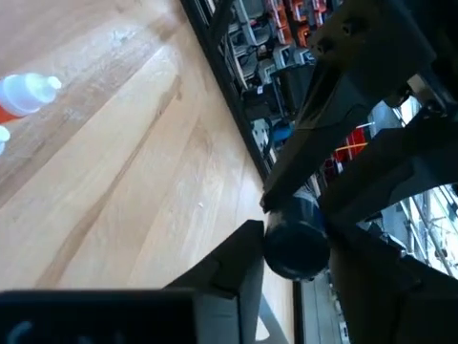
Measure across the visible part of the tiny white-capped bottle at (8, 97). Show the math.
True size ≈ 1.8 cm
Edges: (2, 79), (15, 119)
Apparent size = √((15 − 2)² + (119 − 79)²) = 42 px
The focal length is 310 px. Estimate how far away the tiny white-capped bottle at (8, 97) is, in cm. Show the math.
Depth = focal length × true size / apparent size = 310 × 1.8 / 42 = 13.3 cm
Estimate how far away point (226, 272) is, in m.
0.065
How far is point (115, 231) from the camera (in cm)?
21.7
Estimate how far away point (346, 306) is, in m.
0.087
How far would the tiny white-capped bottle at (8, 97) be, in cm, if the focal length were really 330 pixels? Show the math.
Depth = focal length × true size / apparent size = 330 × 1.8 / 42 = 14.1 cm
